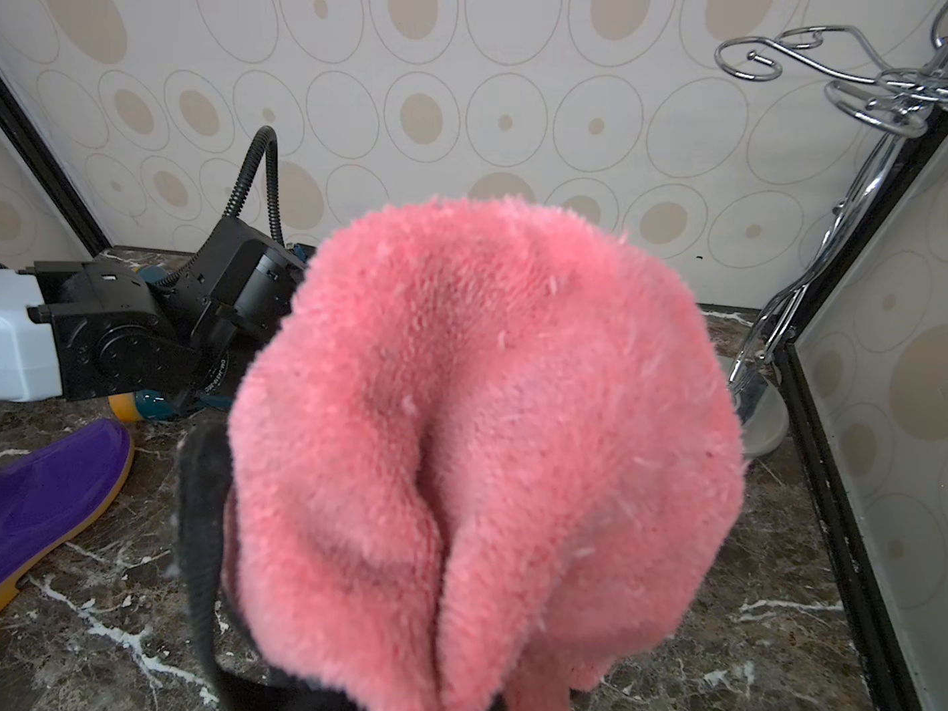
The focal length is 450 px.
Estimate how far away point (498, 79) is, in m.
0.54
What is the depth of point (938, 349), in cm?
43.3
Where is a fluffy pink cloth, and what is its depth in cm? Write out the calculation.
Location: (486, 435)
Endpoints: (263, 352), (690, 601)
Apparent span = sqrt((690 - 263)^2 + (601 - 352)^2) = 494 px
Real span ≈ 9.0 cm
Depth = focal length * real span / apparent span = 450 * 9.0 / 494 = 8.2 cm
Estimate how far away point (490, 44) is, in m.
0.52
